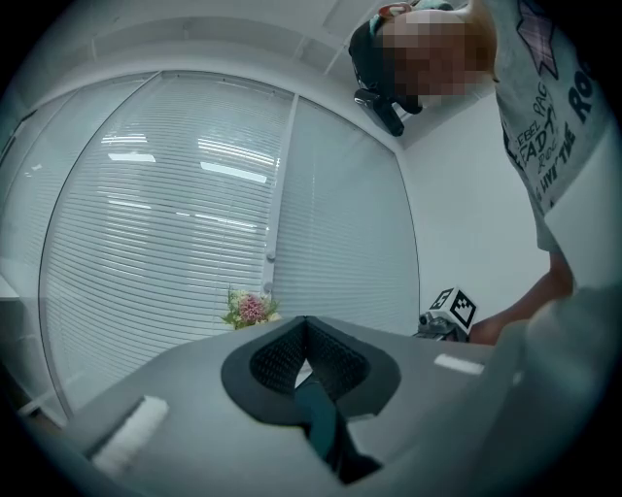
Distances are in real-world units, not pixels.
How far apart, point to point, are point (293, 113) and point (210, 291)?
42.0 in

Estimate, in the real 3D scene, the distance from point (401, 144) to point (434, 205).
40.0 in

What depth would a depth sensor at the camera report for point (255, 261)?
19.4 in

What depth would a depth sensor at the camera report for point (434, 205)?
44.6 in

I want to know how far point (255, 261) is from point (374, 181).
37.3 in

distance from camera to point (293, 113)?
28.8 in

